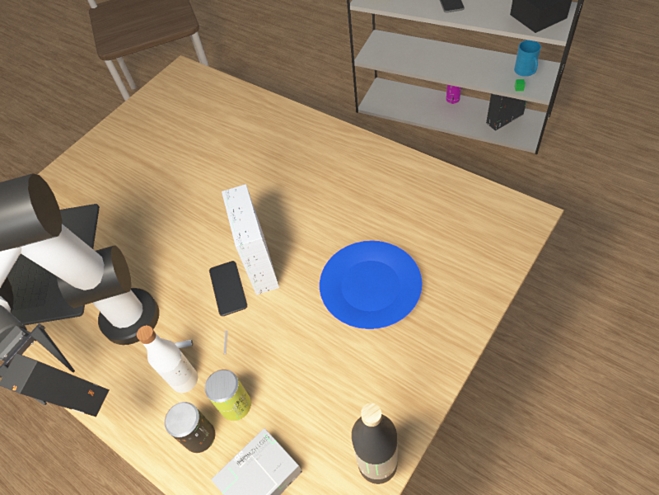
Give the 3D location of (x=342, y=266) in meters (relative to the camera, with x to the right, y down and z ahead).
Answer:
(0.030, 0.046, 1.325)

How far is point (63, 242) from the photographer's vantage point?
95.2 centimetres

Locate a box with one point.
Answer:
(258,469)

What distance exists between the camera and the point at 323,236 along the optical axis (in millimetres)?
1392

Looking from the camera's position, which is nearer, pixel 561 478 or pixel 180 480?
pixel 180 480

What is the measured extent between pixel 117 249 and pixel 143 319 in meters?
0.190

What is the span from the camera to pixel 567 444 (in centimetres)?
169.9

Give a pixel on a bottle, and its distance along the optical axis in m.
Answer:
(375, 445), 0.881 m

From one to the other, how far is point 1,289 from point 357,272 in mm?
727

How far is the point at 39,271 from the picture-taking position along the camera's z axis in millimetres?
1405

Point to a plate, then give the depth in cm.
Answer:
(370, 285), 129.4 cm

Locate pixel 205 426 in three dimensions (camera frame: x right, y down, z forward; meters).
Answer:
(-0.239, 0.346, 1.075)

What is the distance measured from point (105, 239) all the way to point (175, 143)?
14.19 inches

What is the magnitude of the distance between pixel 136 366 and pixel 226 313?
229mm

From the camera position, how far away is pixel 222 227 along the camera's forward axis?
144.2cm

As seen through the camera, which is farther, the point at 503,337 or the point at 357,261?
the point at 503,337

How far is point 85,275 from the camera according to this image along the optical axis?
1057mm

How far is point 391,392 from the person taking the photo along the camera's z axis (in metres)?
1.150

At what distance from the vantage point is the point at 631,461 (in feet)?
5.425
